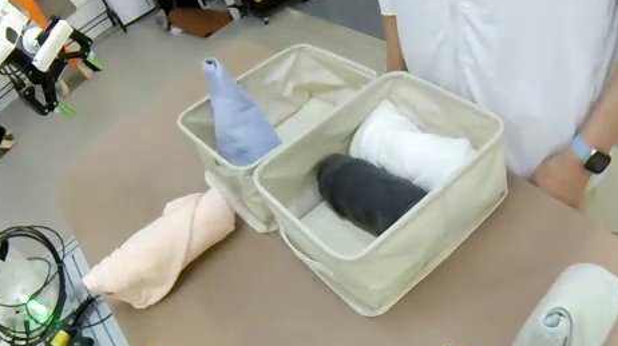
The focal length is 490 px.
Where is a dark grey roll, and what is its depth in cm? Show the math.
Location: (372, 198)
Opposite edges: (351, 221), (378, 167)
Size in pixels = √((378 - 351)² + (221 - 167)²) = 60 px
Physical size ≈ 8.3 cm
Depth = focal length · physical size / size in pixels = 490 · 8.3 / 60 = 67.8 cm
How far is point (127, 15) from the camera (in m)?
3.768
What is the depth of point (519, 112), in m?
0.625
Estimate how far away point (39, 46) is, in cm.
58.4
